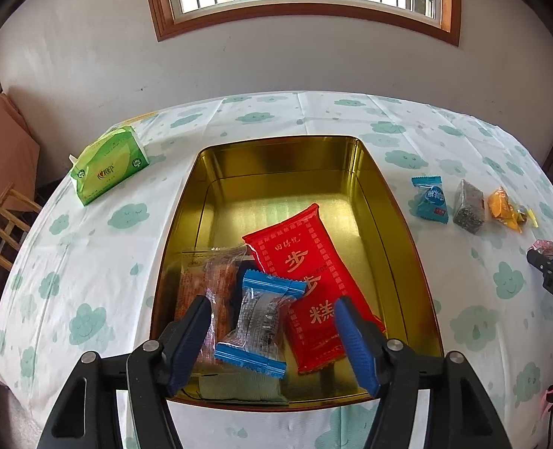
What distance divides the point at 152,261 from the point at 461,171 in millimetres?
436

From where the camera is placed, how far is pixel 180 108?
48.0cm

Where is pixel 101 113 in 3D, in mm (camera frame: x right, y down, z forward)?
(-1115, -749, 1042)

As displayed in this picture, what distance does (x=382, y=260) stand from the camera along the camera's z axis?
7.38 inches

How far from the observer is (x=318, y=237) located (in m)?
0.156

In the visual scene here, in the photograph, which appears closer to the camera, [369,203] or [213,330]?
[213,330]

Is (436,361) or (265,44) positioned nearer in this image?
(436,361)

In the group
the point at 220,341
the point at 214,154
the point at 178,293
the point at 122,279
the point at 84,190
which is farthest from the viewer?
the point at 84,190

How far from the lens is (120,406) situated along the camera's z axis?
113 mm

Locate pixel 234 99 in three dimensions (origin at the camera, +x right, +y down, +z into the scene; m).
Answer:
(-0.095, -0.289, 0.467)

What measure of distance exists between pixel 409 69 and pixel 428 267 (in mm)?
1190

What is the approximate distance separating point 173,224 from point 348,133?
0.287m

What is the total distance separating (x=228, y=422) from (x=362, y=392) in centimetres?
9.7

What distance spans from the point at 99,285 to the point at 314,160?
0.918 feet

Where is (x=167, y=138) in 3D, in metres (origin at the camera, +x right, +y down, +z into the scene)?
(-0.201, -0.164, 0.375)

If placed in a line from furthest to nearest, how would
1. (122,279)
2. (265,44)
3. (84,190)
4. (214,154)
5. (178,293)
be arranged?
(265,44)
(84,190)
(214,154)
(122,279)
(178,293)

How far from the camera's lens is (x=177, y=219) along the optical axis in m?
0.173

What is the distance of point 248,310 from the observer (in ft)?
0.403

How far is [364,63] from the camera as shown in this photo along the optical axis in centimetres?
86.1

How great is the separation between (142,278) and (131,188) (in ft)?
0.541

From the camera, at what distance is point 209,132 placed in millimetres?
364

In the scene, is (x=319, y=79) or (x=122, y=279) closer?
(x=122, y=279)

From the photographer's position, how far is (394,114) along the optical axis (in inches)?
15.06
